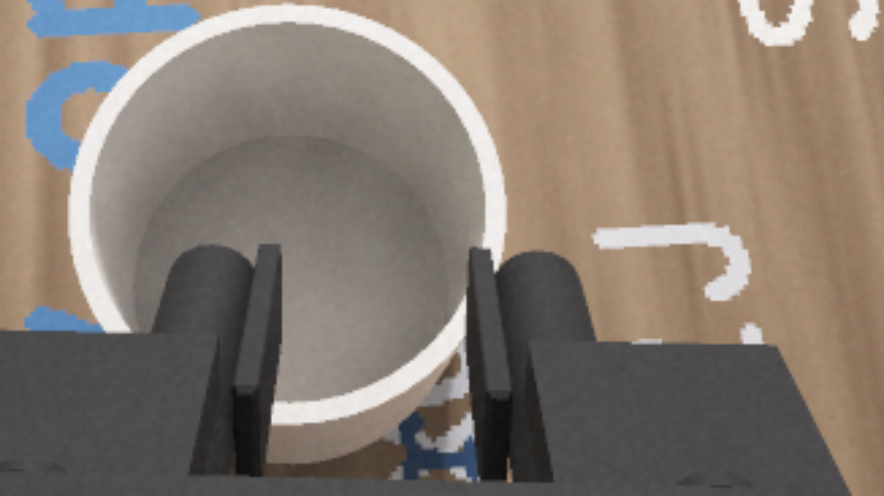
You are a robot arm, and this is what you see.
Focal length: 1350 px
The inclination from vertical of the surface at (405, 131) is 0 deg.
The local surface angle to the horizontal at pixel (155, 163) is 90 deg.
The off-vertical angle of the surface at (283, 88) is 0 deg.
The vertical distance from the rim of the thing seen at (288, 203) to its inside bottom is 4.1 cm.
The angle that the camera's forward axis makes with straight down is 16 deg.
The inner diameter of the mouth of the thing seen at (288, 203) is 4.6 cm.
